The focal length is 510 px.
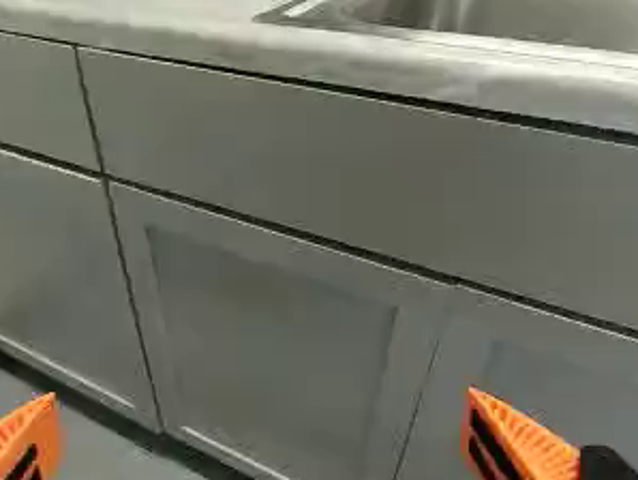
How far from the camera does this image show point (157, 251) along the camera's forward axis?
27.41 inches

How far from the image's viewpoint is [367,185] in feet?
1.66

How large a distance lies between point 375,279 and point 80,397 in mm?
913

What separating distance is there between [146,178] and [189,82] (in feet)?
0.49

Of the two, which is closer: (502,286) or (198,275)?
(502,286)

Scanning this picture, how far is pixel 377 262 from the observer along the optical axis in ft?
1.81

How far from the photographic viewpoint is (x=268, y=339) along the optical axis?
0.70 m

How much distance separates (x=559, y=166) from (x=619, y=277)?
112mm

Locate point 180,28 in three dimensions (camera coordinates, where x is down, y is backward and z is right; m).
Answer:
(-0.201, -0.505, -0.135)

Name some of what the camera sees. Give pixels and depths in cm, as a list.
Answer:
- tabletop (155, 13): 52.8 cm

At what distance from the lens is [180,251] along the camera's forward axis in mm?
677

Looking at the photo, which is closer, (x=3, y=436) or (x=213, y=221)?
(x=3, y=436)

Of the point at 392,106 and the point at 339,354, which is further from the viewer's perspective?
the point at 339,354

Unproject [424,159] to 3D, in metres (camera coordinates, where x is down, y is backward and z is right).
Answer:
(-0.067, -0.470, 0.089)

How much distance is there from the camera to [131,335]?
32.98 inches

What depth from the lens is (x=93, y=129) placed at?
0.61m

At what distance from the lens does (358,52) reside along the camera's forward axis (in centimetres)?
45.6

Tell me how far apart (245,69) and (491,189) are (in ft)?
0.81
